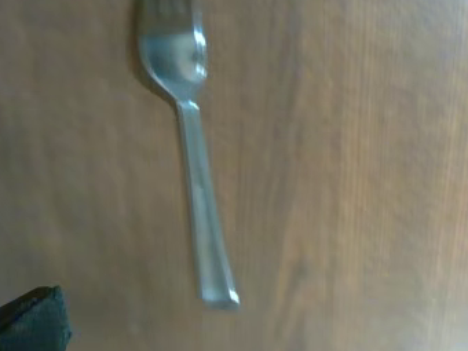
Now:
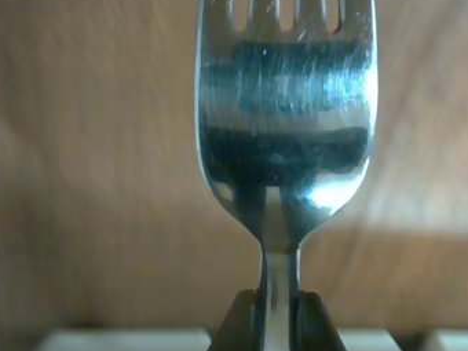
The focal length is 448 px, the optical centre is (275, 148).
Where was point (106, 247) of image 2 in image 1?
out of view
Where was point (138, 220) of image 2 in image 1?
out of view
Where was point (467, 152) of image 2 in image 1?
out of view
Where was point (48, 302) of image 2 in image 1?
out of view
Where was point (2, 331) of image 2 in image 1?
out of view
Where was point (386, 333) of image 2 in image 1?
out of view
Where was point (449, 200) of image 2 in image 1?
out of view
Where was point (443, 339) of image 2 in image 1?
out of view
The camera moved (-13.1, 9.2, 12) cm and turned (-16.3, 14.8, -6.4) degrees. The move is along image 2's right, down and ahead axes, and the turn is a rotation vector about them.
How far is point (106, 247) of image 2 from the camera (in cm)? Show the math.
Match in image 1: out of view, so can't triangulate
Estimated depth: about 19.7 cm
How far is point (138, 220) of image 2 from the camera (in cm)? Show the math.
Match in image 1: out of view, so can't triangulate
Estimated depth: about 19.1 cm
